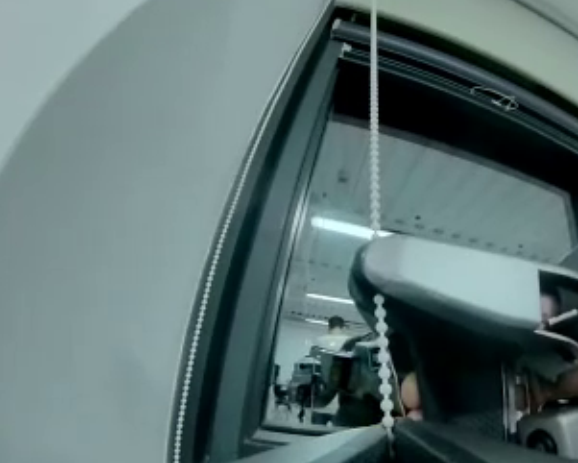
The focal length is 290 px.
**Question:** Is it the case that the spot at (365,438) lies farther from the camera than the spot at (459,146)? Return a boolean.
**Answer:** False

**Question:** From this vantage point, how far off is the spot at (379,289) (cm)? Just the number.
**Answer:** 9.9

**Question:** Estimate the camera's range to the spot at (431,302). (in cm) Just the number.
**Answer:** 9.2

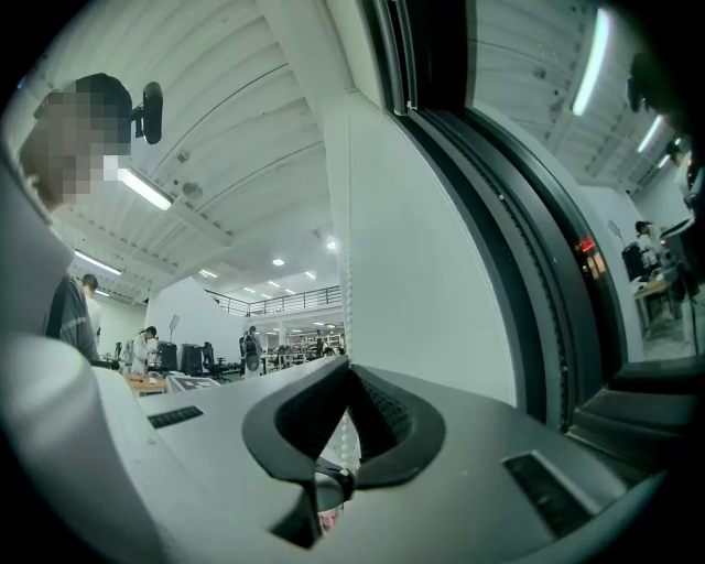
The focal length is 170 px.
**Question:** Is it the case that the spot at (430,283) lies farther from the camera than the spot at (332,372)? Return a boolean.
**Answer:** True

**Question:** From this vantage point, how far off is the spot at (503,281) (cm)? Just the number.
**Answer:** 18.2

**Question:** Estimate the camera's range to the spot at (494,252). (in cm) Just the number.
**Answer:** 19.7

